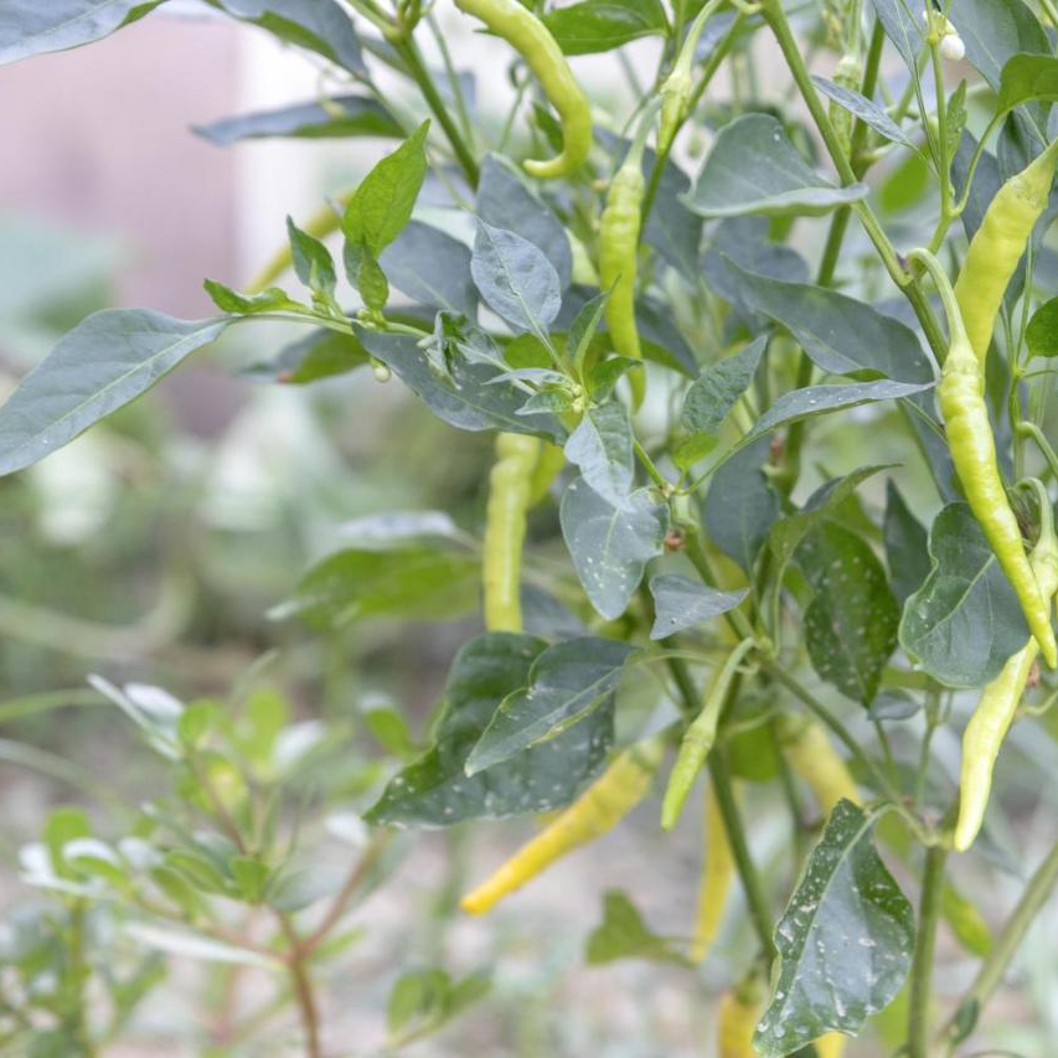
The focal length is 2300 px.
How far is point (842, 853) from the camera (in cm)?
65.5
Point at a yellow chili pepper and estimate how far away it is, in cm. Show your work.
Pixel: (985, 464)
Edges: (922, 248), (1048, 665)
Apparent span = sqrt((1048 - 922)^2 + (665 - 248)^2) = 436 px
Real span: about 10.8 cm
Distance = focal length * real span / apparent span = 2300 * 10.8 / 436 = 57.0 cm
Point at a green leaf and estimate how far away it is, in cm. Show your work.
Pixel: (463, 731)
Edges: (373, 824), (602, 708)
Apparent span = sqrt((602 - 373)^2 + (824 - 708)^2) = 257 px
Real span: about 7.6 cm
Distance = focal length * real span / apparent span = 2300 * 7.6 / 257 = 68.0 cm
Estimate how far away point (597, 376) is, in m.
0.60
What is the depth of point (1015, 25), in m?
0.61
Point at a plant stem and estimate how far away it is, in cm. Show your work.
Pixel: (924, 951)
Edges: (915, 1057), (935, 846)
Apparent span = sqrt((935 - 915)^2 + (1057 - 846)^2) = 212 px
Real span: about 6.7 cm
Distance = focal length * real span / apparent span = 2300 * 6.7 / 212 = 72.7 cm
